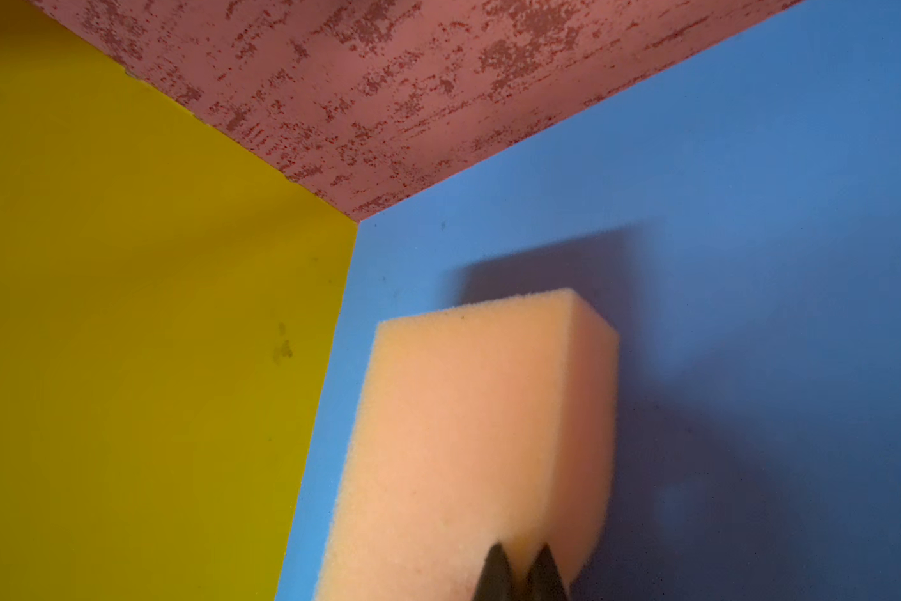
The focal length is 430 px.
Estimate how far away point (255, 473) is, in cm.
17.3
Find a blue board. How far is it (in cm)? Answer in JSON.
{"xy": [838, 217], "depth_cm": 10.2}
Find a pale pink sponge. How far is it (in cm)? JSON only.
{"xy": [480, 460], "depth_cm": 10.0}
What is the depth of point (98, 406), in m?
0.137
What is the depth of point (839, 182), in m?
0.104
